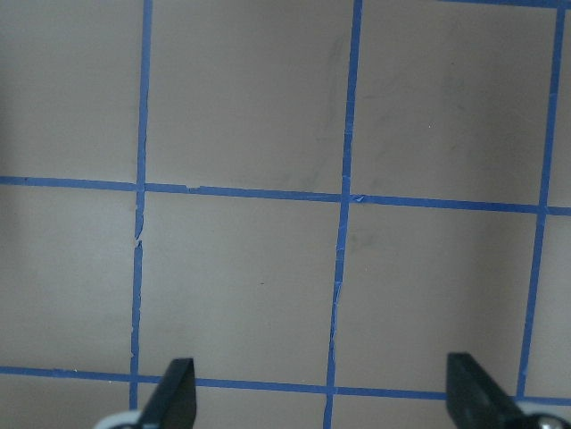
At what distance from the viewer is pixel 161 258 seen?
1.642 ft

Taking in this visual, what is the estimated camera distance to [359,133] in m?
0.49

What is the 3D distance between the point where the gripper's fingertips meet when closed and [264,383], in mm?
386

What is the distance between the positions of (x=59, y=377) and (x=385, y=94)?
1.728 feet

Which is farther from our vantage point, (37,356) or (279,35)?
(37,356)

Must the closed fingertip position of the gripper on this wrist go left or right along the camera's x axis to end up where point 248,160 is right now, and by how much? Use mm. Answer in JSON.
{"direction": "left", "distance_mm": 57}

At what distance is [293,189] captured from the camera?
0.49 meters

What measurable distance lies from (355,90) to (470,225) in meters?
0.21

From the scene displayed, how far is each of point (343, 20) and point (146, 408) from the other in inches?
18.50

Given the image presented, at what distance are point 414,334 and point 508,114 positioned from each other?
28.5 centimetres

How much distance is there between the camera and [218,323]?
0.51 m

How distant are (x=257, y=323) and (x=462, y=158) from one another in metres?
0.32

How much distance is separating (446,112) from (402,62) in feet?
0.26

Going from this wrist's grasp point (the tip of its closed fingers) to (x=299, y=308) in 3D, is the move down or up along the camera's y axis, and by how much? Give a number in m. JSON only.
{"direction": "down", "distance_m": 0.055}

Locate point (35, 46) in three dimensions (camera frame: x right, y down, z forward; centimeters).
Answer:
(-29.3, -19.7, 48.0)

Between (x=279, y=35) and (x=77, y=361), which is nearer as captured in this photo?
(x=279, y=35)

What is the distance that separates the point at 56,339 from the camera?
509mm

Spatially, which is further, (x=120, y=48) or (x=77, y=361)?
(x=77, y=361)

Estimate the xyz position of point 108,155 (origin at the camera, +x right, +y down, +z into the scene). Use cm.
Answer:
(-21.1, -7.2, 49.0)

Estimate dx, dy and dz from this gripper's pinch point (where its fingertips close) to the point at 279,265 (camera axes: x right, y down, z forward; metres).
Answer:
(-0.021, 0.002, 0.341)

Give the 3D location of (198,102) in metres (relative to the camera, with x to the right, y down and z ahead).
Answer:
(-0.103, -0.133, 0.485)

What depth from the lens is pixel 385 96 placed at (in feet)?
1.59

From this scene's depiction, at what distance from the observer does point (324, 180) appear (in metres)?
0.49

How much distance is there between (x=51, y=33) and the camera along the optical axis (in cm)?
47.9

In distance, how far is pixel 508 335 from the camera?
50.8cm
